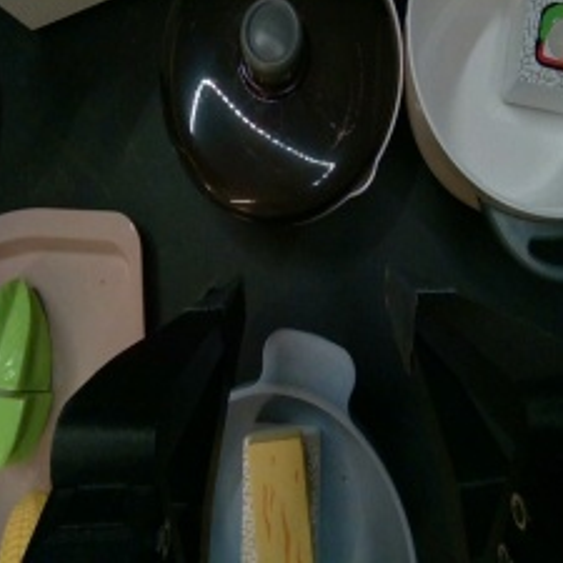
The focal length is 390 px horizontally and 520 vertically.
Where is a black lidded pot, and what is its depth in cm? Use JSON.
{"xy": [281, 71], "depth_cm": 16.8}
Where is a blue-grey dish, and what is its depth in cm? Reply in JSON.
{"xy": [351, 484], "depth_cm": 19.8}
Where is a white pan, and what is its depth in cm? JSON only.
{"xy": [466, 88], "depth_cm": 20.5}
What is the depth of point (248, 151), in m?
0.181
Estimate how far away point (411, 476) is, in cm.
19.6
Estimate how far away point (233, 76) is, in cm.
18.4
